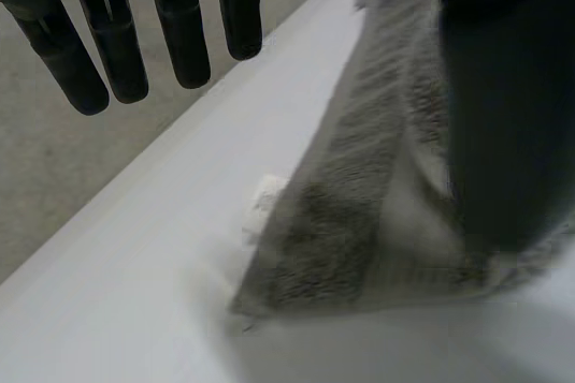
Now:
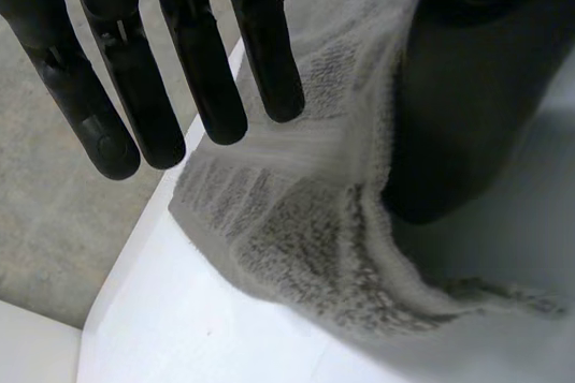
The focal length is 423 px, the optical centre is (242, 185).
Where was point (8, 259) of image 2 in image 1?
out of view
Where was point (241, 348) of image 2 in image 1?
out of view
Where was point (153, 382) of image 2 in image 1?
out of view
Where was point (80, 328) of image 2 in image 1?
out of view
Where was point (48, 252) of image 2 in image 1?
out of view
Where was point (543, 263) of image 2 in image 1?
out of view
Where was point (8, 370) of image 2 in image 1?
out of view
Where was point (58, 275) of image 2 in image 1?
out of view
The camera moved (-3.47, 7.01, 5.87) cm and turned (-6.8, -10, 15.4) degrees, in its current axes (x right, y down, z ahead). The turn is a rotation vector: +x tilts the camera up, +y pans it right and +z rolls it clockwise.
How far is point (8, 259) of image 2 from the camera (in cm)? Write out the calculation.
Same point in image 1: out of view, so can't triangulate
Depth: about 61.7 cm
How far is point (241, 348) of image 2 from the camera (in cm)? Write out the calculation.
Same point in image 1: out of view, so can't triangulate
Depth: about 20.3 cm
